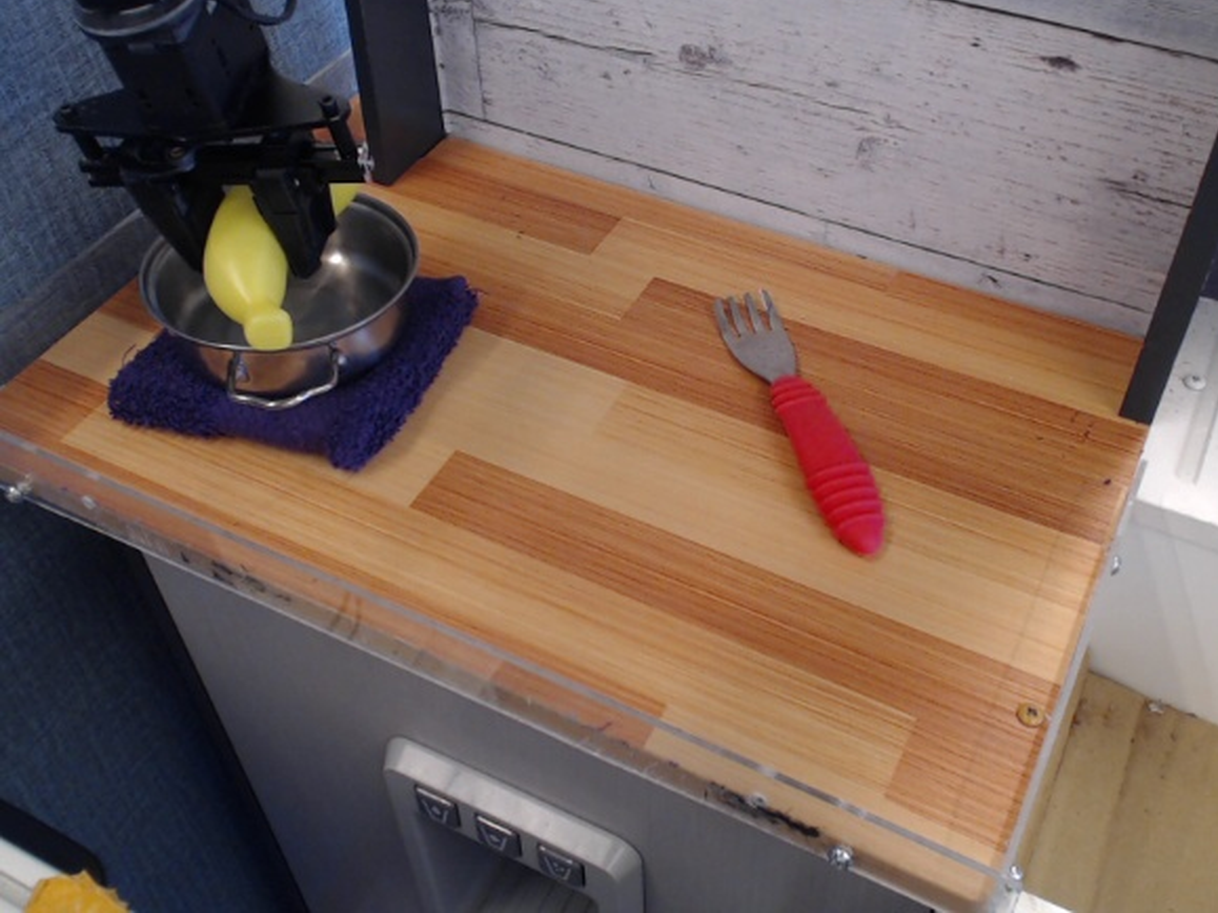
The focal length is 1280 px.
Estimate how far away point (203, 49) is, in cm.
39.5
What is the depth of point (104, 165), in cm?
43.7
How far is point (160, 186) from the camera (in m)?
0.429
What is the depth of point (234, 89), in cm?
41.5
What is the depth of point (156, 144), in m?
0.433
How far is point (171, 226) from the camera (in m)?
0.443
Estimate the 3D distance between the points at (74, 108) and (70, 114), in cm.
0.3
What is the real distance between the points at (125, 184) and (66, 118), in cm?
2.8
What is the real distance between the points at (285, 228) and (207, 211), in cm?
4.1
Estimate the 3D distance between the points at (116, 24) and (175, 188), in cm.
7.1
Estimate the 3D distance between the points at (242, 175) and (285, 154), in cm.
2.1
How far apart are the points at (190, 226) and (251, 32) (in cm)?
7.1
